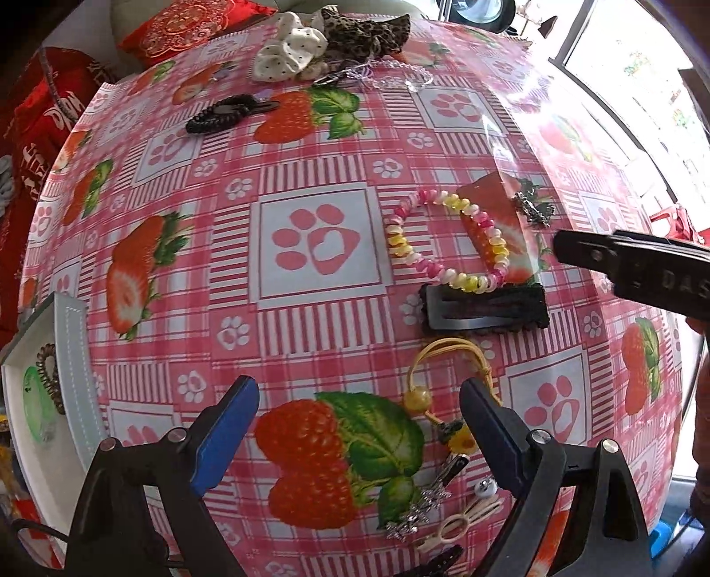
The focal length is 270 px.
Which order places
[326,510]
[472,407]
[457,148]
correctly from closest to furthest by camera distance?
[472,407] → [326,510] → [457,148]

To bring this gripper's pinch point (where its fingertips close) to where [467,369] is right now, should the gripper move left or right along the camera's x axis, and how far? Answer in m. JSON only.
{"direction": "right", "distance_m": 0.057}

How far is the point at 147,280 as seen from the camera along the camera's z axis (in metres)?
0.14

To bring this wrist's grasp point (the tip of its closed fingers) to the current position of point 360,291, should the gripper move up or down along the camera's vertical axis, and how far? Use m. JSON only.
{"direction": "up", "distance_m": 0.041}

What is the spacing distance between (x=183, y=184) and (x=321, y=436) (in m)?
0.19

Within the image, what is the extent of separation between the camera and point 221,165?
16.2cm

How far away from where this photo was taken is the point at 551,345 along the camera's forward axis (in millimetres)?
135

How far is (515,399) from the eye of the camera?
0.13 metres

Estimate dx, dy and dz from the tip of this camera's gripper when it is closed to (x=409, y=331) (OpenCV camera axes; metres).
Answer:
(0.026, -0.020, 0.007)

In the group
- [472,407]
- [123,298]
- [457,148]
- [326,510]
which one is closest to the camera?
[472,407]

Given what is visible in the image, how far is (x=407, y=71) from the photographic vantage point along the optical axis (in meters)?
0.20

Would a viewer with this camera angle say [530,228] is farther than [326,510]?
Yes

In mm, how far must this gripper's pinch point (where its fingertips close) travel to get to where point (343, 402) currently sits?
15

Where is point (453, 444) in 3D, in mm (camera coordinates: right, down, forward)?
(47, 70, 118)

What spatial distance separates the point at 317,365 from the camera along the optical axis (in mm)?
133

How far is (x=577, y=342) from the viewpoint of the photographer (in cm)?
13.6

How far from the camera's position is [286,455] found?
0.12 m

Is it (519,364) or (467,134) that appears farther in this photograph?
(467,134)

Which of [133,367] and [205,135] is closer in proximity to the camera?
[133,367]

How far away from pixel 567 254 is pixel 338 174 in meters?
0.14

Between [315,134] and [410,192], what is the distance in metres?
0.08

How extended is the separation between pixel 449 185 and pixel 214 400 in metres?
0.19

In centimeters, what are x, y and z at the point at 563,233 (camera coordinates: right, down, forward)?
(11.1, -3.8, 11.4)

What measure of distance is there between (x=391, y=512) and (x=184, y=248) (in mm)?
197

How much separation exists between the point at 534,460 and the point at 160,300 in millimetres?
198

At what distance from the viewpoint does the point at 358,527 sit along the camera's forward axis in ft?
0.36

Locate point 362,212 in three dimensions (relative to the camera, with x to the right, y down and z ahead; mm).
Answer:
(2, -53, 153)
